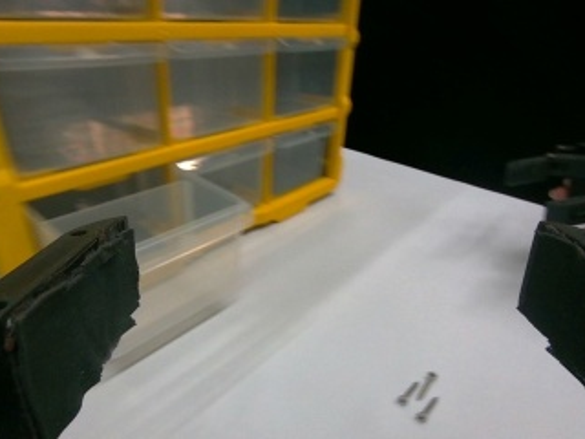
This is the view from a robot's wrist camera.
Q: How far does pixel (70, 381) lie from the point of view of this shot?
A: Roughly 6.7 centimetres.
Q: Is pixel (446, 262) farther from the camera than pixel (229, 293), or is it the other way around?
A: Pixel (446, 262).
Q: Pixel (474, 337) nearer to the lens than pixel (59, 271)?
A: No.
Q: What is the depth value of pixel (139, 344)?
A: Roughly 29.7 centimetres.
